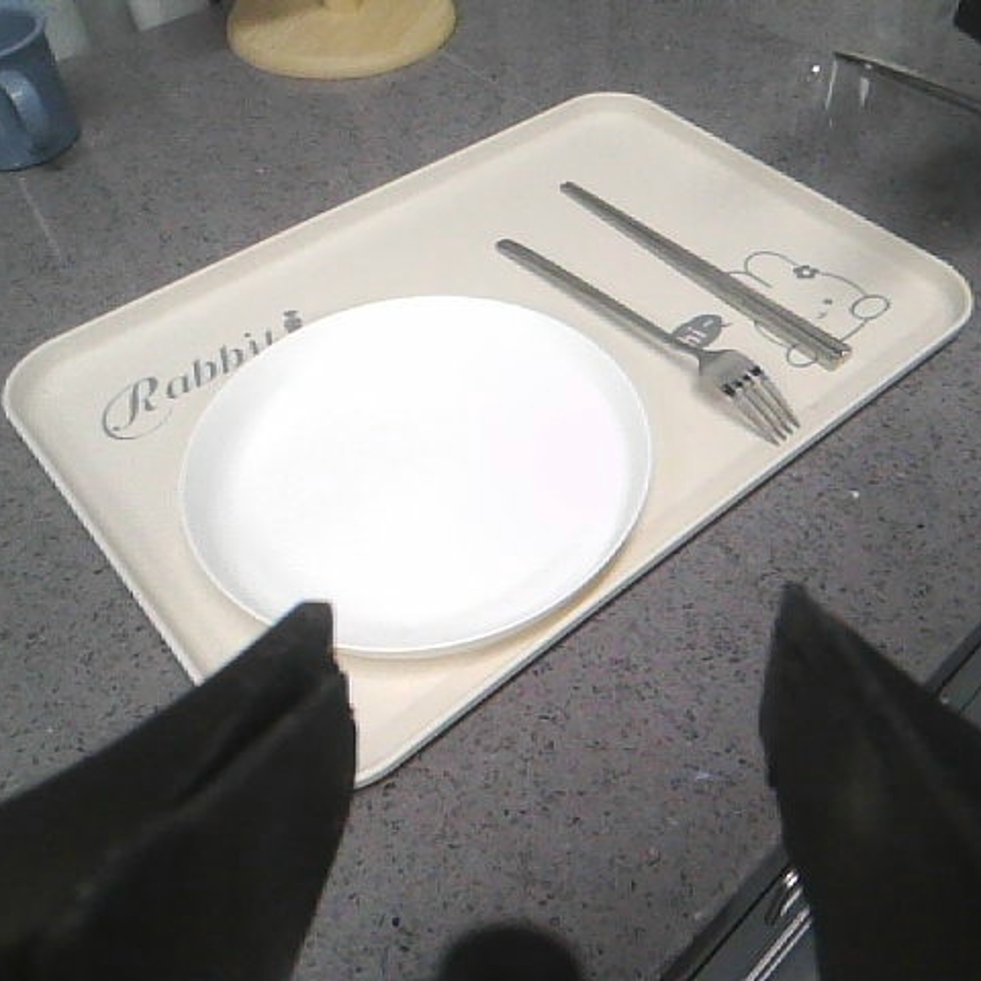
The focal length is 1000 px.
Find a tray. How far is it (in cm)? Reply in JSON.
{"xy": [105, 399], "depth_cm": 44.3}
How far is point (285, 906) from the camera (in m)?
0.09
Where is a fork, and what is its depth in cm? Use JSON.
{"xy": [732, 372], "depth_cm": 42.6}
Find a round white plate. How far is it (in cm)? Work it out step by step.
Pixel: (428, 464)
Edge pixels: (182, 476), (648, 476)
Span in pixels = 648 - 182 = 466 px
Physical span ≈ 18.1 cm
Distance = focal length · physical span / span in pixels = 1000 · 18.1 / 466 = 38.8 cm
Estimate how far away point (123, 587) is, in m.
0.38
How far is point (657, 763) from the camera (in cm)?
33.0
